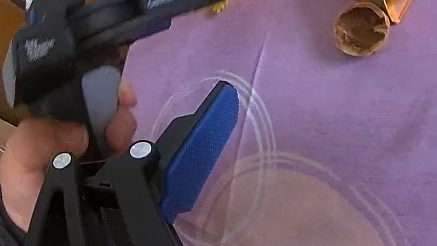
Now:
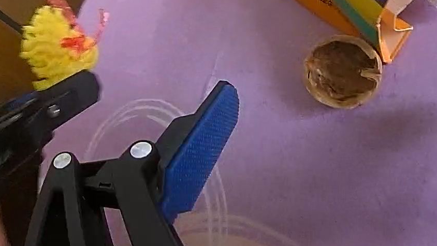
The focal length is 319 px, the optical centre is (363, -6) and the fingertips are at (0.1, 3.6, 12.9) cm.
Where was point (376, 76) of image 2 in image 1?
[384, 30]
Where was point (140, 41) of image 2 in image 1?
[202, 29]
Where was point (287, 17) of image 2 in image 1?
out of view
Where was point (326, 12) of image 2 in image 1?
out of view
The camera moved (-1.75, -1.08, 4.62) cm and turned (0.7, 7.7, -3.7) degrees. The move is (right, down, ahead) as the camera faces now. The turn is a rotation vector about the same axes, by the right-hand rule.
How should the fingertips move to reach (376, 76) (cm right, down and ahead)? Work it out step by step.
In image 1: (384, 30)
Lens distortion: small
With the camera's turn undone = (384, 30) rotated by (-0.7, -7.7, 3.7) degrees = (339, 34)
Disparity in y = 34 - 76 = -42 px
Pixels from centre = 34 - (-6) = 40 px
Depth = (focal length * move down - pixels from centre * move ahead) / disparity = (319 * (-1.08) - 40 * 4.62) / (-42) = (-344.52 - 184.8) / (-42) = -529.32 / (-42) = 12.6 cm
Right of the camera = (x - centre x) * depth / focal length = (376 - 363) * 12.6 / 319 = 0.5 cm
Down from the camera = (y - centre y) * depth / focal length = (76 - (-6)) * 12.6 / 319 = 3.2 cm
From the fingertips = (right, down, depth) - fingertips = (0.5, 3.2, 12.6) - (0.1, 3.6, 12.9) = (0.4, -0.4, -0.3) cm
Would closing now pinch that exact spot? yes
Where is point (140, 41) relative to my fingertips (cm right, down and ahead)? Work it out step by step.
In image 1: (202, 29)
Lens distortion: too large to triangulate
Depth by eye ≈ 18.6 cm
Right of the camera ≈ -16.0 cm
Down from the camera ≈ 3.4 cm
From the fingertips = (right, down, depth) - fingertips = (-16.0, 3.4, 18.6) - (0.1, 3.6, 12.9) = (-16.1, -0.2, 5.7) cm
Would closing now pinch that exact spot? no
